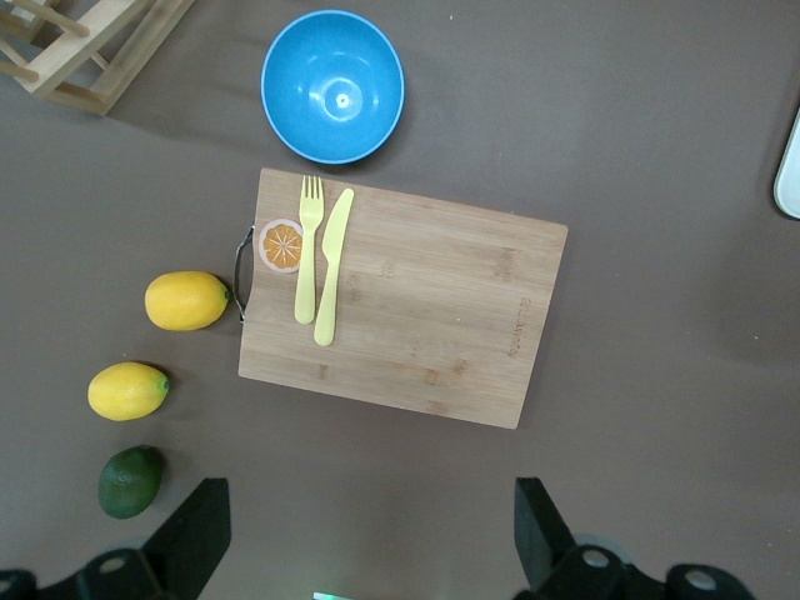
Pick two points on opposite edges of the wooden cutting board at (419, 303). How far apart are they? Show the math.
True size ≈ 32.1 cm
Edge pixels: (253, 271), (542, 328)
Size in pixels = √((542 − 253)² + (328 − 271)²) = 295 px
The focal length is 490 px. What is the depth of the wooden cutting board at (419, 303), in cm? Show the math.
Depth = focal length × true size / size in pixels = 490 × 32.1 / 295 = 53.3 cm
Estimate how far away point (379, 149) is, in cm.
51.0
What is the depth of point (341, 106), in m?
0.491
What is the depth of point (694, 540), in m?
0.594
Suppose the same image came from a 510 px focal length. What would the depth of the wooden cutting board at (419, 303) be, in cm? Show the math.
Depth = focal length × true size / size in pixels = 510 × 32.1 / 295 = 55.5 cm
